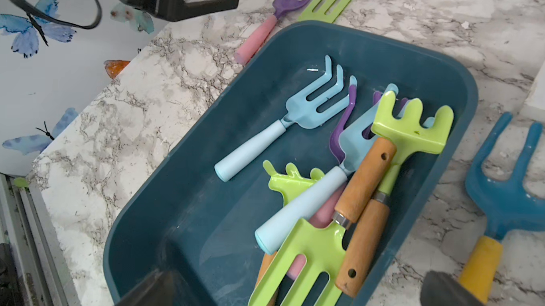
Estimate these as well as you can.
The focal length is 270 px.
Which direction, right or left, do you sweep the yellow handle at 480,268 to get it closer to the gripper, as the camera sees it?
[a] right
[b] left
[b] left
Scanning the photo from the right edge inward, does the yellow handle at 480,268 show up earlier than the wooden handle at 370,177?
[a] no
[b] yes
[b] yes
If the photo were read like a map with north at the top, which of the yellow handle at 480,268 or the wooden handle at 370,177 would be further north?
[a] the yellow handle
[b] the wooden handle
[b] the wooden handle
